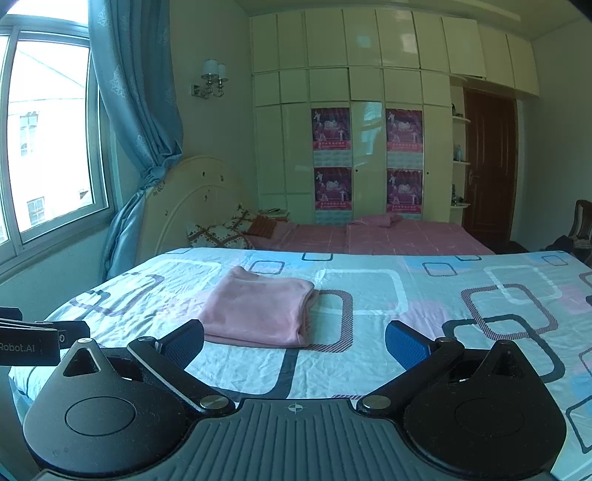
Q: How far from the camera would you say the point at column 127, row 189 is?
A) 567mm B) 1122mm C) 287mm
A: B) 1122mm
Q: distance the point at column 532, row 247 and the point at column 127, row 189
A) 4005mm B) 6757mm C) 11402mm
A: A) 4005mm
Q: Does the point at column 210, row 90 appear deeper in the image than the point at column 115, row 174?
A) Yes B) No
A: A) Yes
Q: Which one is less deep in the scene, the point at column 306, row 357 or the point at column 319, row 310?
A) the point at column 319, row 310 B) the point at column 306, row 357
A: B) the point at column 306, row 357
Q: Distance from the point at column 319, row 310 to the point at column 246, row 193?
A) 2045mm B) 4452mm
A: A) 2045mm
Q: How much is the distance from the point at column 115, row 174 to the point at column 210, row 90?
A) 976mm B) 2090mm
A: A) 976mm
